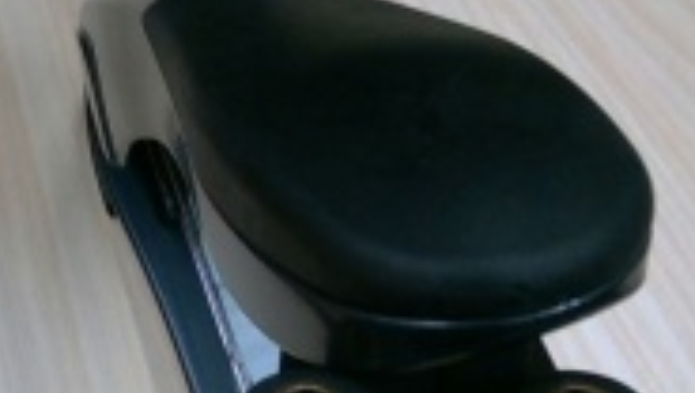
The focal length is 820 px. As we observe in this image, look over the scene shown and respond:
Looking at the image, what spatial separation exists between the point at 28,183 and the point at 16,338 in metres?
0.055

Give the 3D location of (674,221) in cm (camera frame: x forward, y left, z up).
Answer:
(29.3, -11.5, -0.9)

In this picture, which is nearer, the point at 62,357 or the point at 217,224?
the point at 217,224

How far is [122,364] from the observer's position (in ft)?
0.808

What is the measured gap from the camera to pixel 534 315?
0.252 feet

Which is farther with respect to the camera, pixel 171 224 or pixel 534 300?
pixel 171 224

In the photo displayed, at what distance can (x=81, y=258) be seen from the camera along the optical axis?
0.262 metres

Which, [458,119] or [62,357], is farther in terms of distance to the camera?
[62,357]

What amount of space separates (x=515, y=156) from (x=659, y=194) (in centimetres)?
23.2

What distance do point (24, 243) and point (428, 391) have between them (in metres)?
0.214

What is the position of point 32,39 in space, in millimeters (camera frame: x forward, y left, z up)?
(303, 117, 58)

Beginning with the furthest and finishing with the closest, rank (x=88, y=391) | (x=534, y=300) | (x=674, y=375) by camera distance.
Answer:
(x=674, y=375)
(x=88, y=391)
(x=534, y=300)

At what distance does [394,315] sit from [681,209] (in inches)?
9.72

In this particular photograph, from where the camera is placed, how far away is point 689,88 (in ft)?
1.061

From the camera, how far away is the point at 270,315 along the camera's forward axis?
0.290ft

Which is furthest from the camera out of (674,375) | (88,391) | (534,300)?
(674,375)

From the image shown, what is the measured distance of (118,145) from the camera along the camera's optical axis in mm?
271

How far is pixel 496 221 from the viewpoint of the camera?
80 mm

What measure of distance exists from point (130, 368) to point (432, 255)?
0.190 m

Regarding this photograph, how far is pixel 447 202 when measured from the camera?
82 millimetres

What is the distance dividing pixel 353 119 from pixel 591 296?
3.1 centimetres

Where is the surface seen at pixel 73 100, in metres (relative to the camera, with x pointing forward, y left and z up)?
(0.291, 0.098, 0.034)

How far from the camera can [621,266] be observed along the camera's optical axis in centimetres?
8.0
